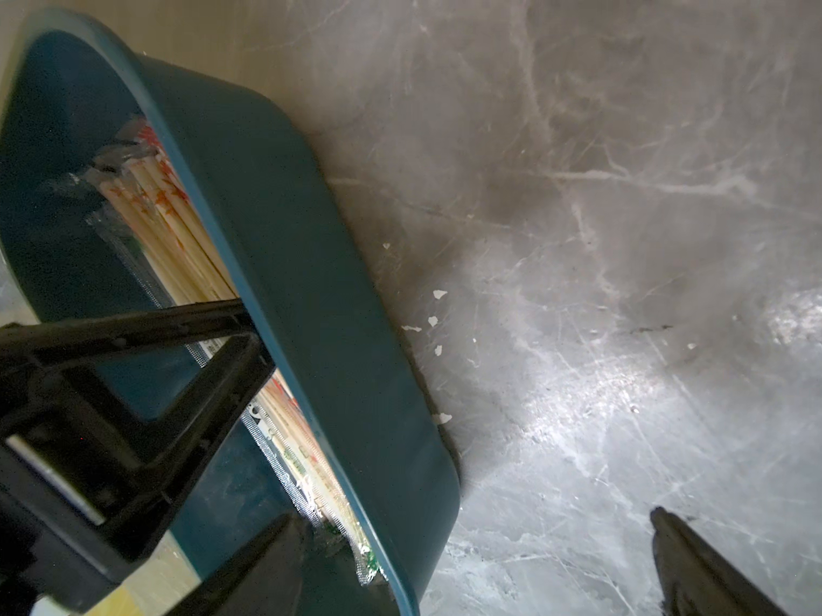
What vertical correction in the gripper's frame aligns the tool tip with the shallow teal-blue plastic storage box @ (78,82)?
4 in up.
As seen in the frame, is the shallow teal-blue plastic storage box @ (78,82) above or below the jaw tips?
Above.
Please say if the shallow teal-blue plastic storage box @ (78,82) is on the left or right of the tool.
Left!
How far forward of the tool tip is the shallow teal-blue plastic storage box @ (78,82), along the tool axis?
4 in forward.
